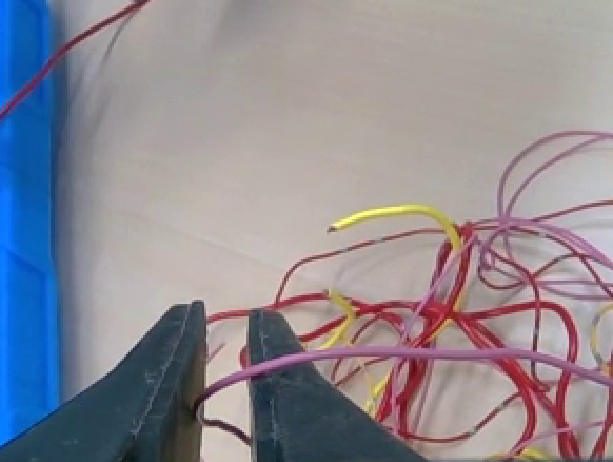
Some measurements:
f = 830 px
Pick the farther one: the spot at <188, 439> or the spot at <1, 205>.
The spot at <1, 205>, by depth.

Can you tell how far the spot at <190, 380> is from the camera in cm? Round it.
It's roughly 13 cm from the lens.

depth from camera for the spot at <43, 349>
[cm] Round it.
About 36 cm from the camera.

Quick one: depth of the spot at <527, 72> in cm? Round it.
35 cm or so.

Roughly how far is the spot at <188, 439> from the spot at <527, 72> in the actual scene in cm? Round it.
It's about 26 cm.

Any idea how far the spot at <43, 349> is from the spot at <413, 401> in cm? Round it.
They're about 16 cm apart.

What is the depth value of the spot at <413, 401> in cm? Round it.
I'd estimate 32 cm.

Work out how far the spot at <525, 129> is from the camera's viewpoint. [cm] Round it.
Somewhere near 34 cm.

